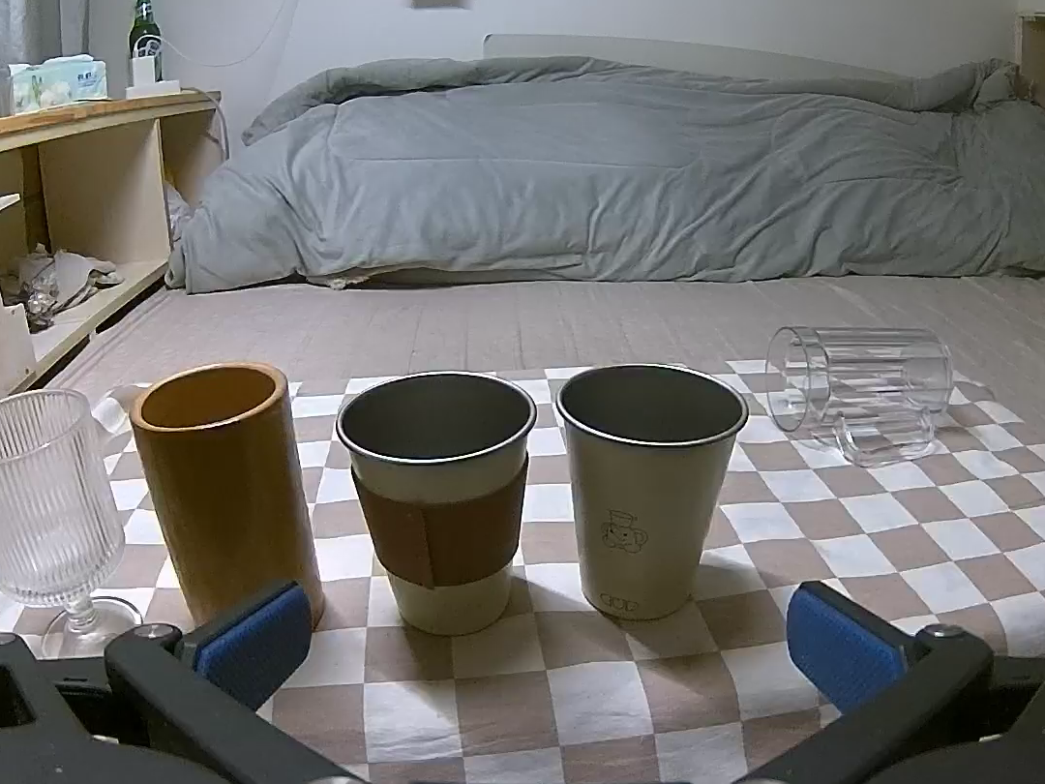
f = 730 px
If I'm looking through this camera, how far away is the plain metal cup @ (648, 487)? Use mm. Depth: 295 mm.
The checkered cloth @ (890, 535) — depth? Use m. Depth: 0.394 m.
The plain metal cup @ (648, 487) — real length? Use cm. I make the plain metal cup @ (648, 487) about 12.1 cm.
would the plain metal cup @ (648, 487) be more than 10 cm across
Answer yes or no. No
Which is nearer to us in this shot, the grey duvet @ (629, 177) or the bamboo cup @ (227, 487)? It's the bamboo cup.
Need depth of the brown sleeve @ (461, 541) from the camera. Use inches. It's 11.6 in away.
